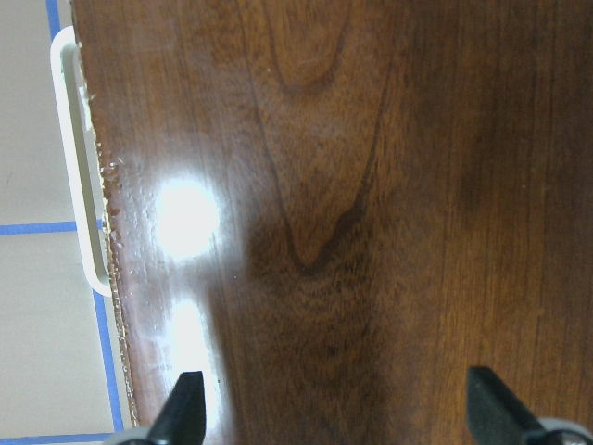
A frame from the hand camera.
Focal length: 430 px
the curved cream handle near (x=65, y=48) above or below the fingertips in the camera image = above
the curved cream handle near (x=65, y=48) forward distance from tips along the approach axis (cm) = 10.9
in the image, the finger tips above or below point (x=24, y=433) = above
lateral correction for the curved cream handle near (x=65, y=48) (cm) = left by 15.1
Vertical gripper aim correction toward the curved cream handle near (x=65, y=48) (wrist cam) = up
